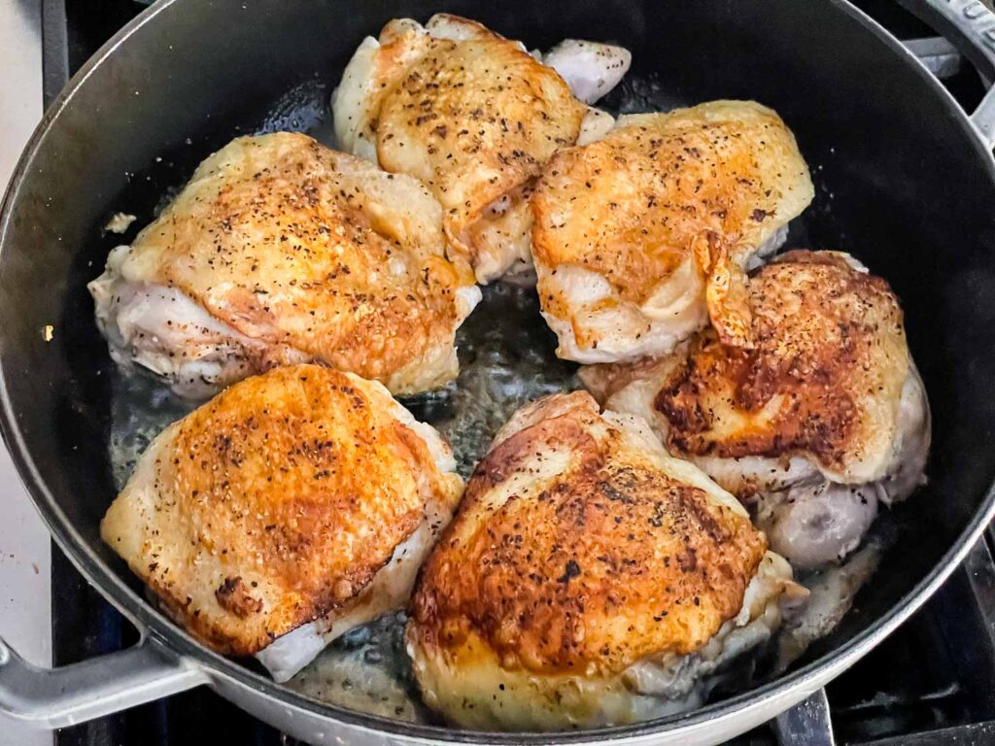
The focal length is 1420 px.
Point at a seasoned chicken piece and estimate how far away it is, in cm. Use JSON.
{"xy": [588, 580], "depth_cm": 40.5}
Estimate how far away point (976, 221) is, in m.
0.472
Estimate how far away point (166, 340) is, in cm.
46.1
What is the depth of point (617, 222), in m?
0.485
